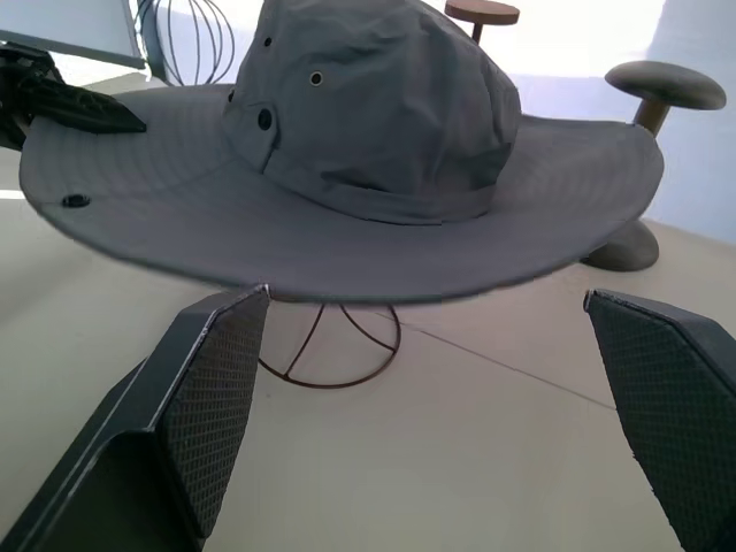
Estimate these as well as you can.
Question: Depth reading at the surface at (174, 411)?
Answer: 2.4 inches

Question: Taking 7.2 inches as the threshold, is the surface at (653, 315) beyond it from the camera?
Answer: no

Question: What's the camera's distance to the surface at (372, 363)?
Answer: 14.2 inches

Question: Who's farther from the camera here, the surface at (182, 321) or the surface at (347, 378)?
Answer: the surface at (347, 378)

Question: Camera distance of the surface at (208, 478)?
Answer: 2.7 inches

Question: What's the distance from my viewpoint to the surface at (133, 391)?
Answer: 2.5 inches

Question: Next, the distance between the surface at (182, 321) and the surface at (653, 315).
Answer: 3.2 inches

